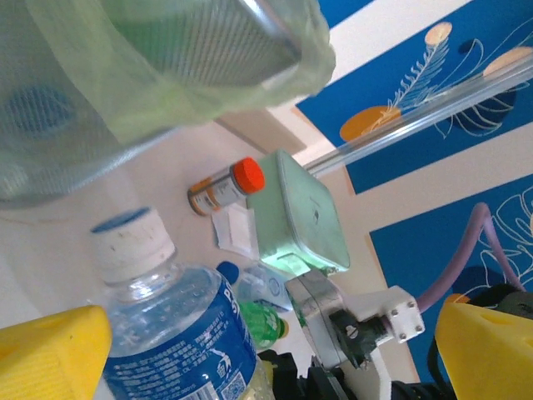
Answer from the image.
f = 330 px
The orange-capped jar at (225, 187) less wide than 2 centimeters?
No

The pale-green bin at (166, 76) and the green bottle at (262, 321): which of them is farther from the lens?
The green bottle

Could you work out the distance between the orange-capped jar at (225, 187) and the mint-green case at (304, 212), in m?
0.219 meters

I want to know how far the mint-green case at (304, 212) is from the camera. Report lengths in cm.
63.3 centimeters

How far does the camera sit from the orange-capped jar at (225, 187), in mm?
463 millimeters

